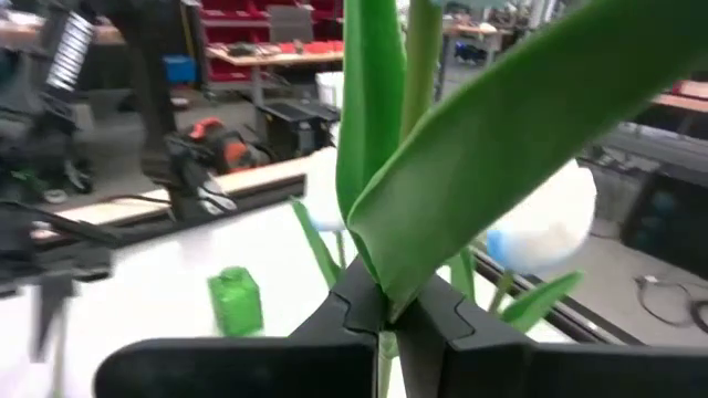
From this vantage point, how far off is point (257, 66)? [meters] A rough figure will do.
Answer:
3.1m
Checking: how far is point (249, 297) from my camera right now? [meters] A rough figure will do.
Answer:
0.4m
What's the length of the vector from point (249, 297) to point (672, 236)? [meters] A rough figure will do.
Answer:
2.5m
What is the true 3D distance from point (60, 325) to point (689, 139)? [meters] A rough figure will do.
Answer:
3.2m
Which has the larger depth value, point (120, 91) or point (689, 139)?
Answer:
Point (120, 91)
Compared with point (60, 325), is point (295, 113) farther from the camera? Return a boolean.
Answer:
True
